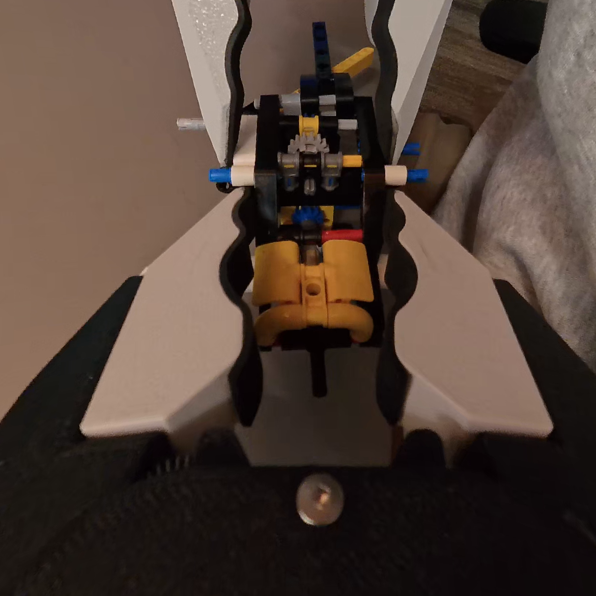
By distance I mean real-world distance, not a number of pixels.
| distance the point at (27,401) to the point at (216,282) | 4 cm |
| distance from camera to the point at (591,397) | 7 cm |
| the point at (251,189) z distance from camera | 13 cm |
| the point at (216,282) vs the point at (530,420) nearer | The point at (530,420) |
